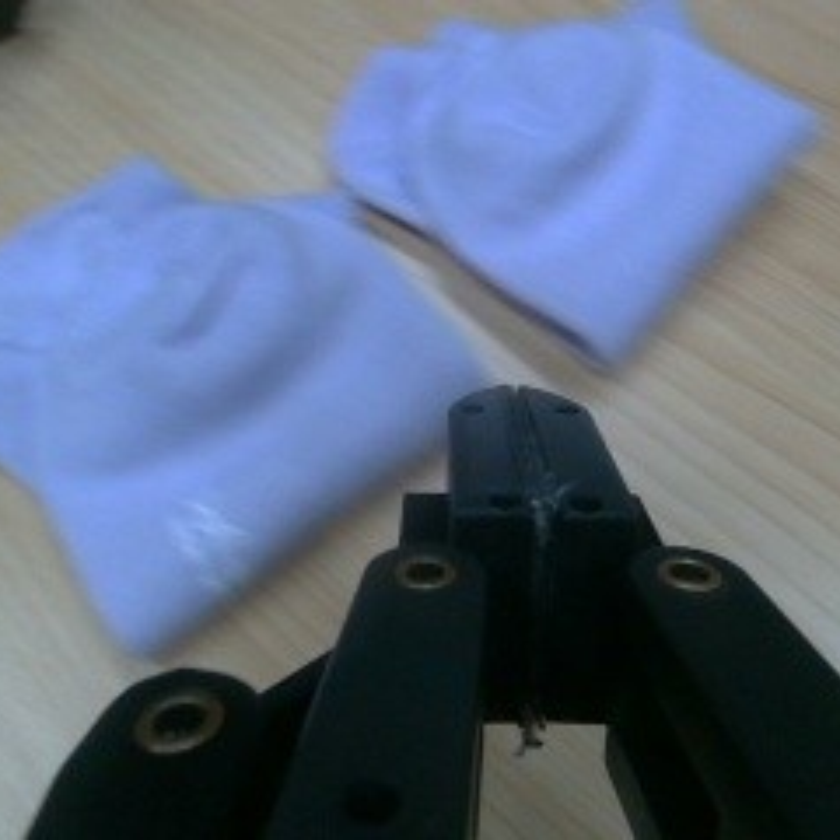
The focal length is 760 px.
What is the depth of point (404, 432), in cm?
15.7
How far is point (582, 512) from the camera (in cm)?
7.7
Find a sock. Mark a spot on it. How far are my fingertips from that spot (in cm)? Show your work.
Where the fingertips would meet: pixel (496, 463), depth ~ 11.2 cm
Sock: pixel (187, 355), depth ~ 16.3 cm
Ahead = object depth - fingertip depth = 16.3 - 11.2 = 5.1 cm
Right of the fingertips ~ -6.2 cm
Down from the fingertips ~ -2.0 cm
Straight-line distance = sqrt(ahead**2 + right**2 + down**2) = sqrt(5.1**2 + (-6.2)**2 + (-2.0)**2) = 8.3 cm
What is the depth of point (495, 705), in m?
0.081
